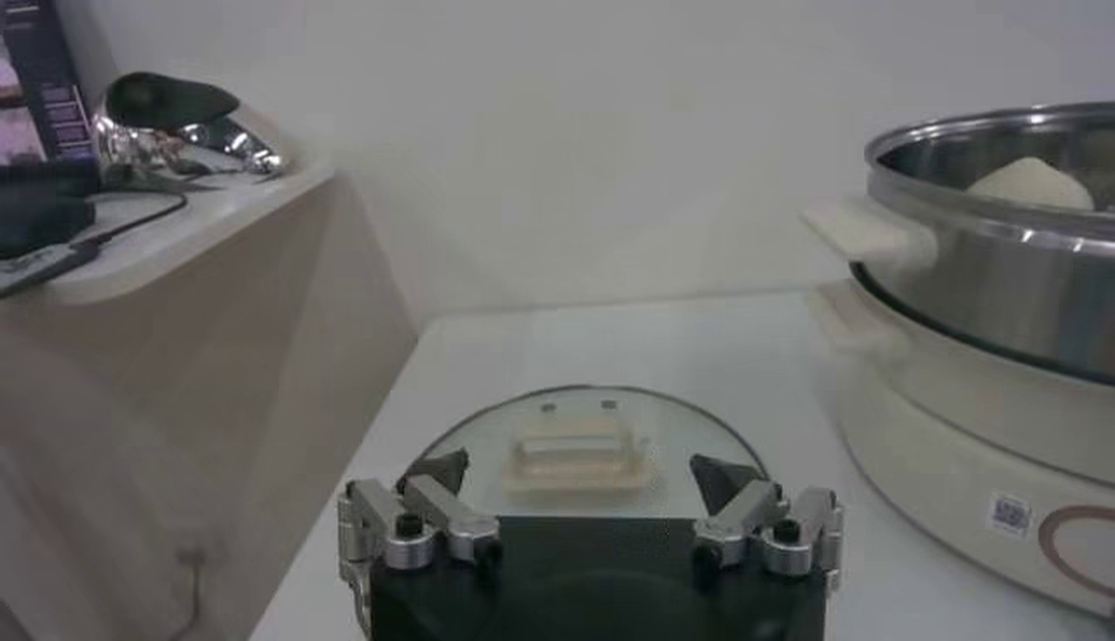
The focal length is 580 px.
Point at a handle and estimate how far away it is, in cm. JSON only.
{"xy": [868, 234], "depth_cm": 30.7}
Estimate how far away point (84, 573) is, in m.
1.02
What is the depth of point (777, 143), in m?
0.60
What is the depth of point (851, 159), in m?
0.61
